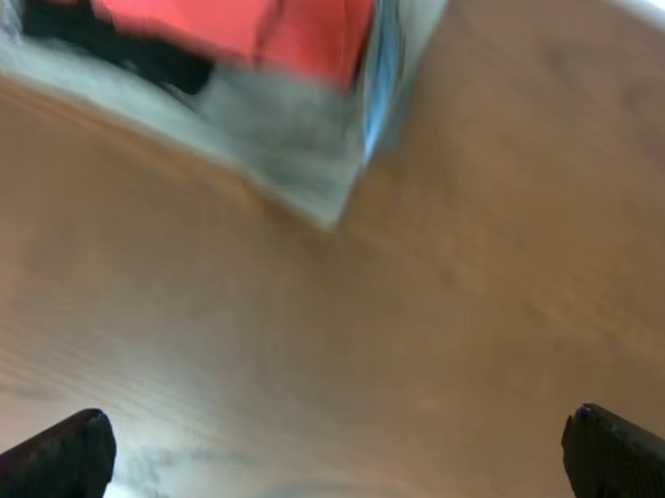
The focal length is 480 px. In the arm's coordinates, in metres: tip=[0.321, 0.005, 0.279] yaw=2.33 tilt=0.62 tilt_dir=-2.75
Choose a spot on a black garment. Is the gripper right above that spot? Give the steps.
Black garment: at (68, 24)
Going straight down, the gripper lands at: (246, 346)
Gap right in the image ~ -0.119 m
Gap up in the image ~ 0.200 m
Image right, in the arm's axes = (cos(yaw), sin(yaw)) = (cos(2.33), sin(2.33)) = (-0.688, 0.725)
Image up, in the arm's axes = (-sin(yaw), cos(yaw)) = (-0.725, -0.688)
Move = gap right * image right + gap up * image up = -0.119 * (-0.688, 0.725) + 0.200 * (-0.725, -0.688) = (-0.063, -0.224) m
Target = tip + move = (0.321, 0.005) + (-0.063, -0.224) = (0.258, -0.219) m
Distance to move = sqrt((-0.063)**2 + (-0.224)**2) = 0.233 m
Lined up (within 0.02 m)? 0.233 >= 0.02, so no
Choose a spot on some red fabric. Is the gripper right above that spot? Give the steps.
Red fabric: at (299, 33)
Going straight down, the gripper lands at: (246, 346)
Gap right in the image ~ 0.021 m
Gap up in the image ~ 0.205 m
Image right, in the arm's axes = (cos(yaw), sin(yaw)) = (cos(2.33), sin(2.33)) = (-0.688, 0.725)
Image up, in the arm's axes = (-sin(yaw), cos(yaw)) = (-0.725, -0.688)
Move = gap right * image right + gap up * image up = 0.021 * (-0.688, 0.725) + 0.205 * (-0.725, -0.688) = (-0.163, -0.126) m
Target = tip + move = (0.321, 0.005) + (-0.163, -0.126) = (0.158, -0.121) m
Distance to move = sqrt((-0.163)**2 + (-0.126)**2) = 0.206 m
Lined up (within 0.02 m)? 0.206 >= 0.02, so no
